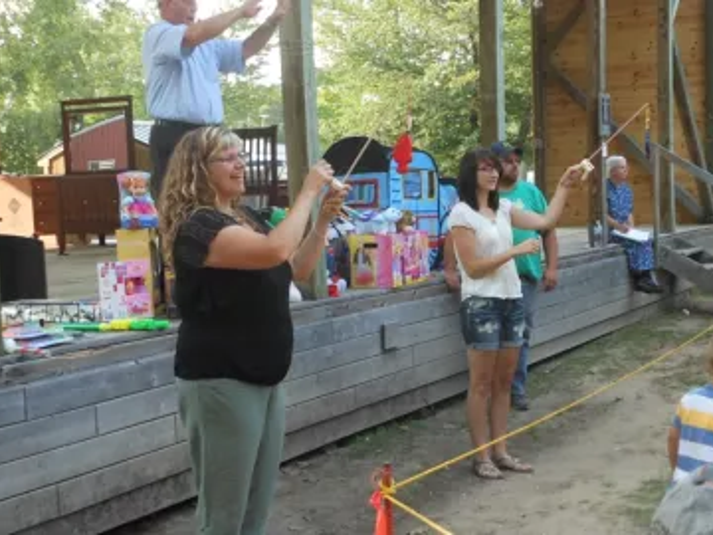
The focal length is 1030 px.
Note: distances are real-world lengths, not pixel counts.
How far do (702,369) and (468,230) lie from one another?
342 centimetres

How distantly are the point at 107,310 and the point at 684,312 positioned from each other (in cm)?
731

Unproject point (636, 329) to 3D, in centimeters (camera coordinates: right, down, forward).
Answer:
(261, 58, 947)

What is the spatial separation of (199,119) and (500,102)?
11.9 feet

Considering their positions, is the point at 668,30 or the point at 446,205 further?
the point at 668,30

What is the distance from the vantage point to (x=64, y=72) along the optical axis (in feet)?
99.0

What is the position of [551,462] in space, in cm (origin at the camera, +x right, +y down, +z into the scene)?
(101, 101, 527)

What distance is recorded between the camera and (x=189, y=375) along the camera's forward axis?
2.81 metres

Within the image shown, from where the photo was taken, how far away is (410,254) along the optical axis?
639 centimetres

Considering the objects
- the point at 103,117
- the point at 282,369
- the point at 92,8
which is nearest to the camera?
the point at 282,369

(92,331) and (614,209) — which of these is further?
(614,209)

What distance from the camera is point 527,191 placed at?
6.30 m

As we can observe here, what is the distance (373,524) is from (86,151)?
6.03 m

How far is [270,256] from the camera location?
8.80 feet

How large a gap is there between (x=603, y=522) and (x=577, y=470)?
0.78m

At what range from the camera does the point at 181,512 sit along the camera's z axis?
4.76 metres

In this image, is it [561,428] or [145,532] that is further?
[561,428]

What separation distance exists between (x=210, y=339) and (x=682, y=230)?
9393 millimetres

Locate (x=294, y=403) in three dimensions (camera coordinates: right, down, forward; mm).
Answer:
(-313, 685, 5214)

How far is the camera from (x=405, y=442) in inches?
232

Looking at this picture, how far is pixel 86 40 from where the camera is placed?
29614mm

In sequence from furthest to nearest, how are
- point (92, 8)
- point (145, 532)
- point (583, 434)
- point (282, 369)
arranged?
point (92, 8) > point (583, 434) > point (145, 532) > point (282, 369)

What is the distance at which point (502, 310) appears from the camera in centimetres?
488
